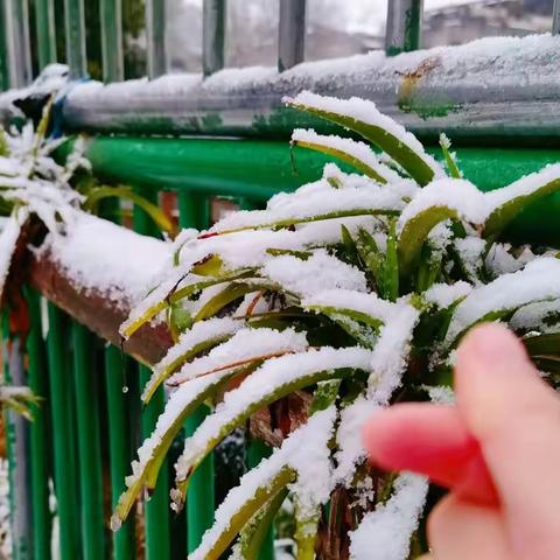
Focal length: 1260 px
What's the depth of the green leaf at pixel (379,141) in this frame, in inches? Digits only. 30
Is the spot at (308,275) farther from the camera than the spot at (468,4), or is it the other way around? spot at (468,4)
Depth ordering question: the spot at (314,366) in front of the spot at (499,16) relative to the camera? yes
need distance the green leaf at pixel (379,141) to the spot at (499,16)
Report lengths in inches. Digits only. 9
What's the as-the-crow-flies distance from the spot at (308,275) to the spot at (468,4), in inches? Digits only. 12
